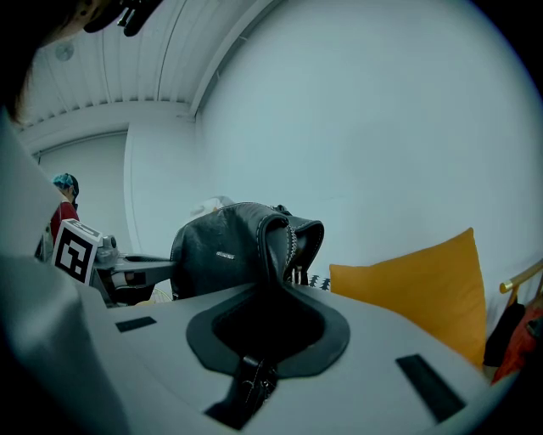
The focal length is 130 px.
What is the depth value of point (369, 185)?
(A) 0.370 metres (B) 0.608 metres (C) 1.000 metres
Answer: A
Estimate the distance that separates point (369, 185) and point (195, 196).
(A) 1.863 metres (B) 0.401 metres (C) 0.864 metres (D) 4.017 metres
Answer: A
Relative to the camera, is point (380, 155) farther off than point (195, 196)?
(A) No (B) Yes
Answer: A
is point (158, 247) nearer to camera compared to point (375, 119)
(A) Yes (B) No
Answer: B
